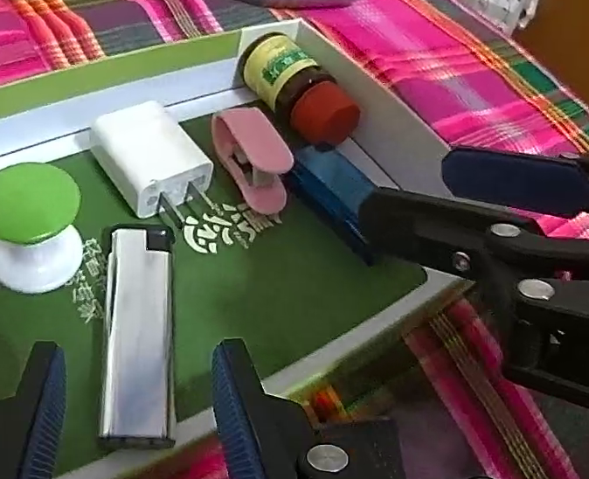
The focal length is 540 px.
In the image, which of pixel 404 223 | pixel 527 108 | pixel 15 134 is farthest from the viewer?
pixel 527 108

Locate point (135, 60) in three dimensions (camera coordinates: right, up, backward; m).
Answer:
(-0.062, 0.073, -0.204)

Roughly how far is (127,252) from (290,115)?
0.331 feet

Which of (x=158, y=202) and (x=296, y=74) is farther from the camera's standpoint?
(x=296, y=74)

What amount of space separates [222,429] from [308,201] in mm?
129

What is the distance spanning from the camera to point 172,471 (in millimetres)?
136

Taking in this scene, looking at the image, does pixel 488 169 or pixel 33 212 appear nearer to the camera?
pixel 33 212

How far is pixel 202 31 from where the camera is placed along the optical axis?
0.952 ft

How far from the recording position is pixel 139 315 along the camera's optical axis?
0.16 metres

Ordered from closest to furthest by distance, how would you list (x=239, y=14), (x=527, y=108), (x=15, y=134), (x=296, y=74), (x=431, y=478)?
1. (x=431, y=478)
2. (x=15, y=134)
3. (x=296, y=74)
4. (x=239, y=14)
5. (x=527, y=108)

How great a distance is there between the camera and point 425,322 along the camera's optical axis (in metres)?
0.20

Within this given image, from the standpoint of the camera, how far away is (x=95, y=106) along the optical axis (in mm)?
206

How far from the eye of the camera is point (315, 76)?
0.748 feet

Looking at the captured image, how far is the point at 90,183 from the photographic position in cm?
19.6

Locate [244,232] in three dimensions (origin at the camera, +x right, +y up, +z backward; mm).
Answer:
(-19, 3, -203)

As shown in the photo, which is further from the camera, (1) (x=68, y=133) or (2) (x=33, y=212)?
(1) (x=68, y=133)

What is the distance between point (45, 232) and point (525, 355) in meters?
0.13

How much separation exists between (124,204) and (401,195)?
10.5 centimetres

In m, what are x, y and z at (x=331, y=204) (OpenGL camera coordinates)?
(0.015, 0.013, -0.210)

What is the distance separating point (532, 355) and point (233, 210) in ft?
0.45

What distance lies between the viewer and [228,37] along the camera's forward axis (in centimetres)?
22.9

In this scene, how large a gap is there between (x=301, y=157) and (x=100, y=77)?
87 mm

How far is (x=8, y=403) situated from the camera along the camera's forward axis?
83 millimetres
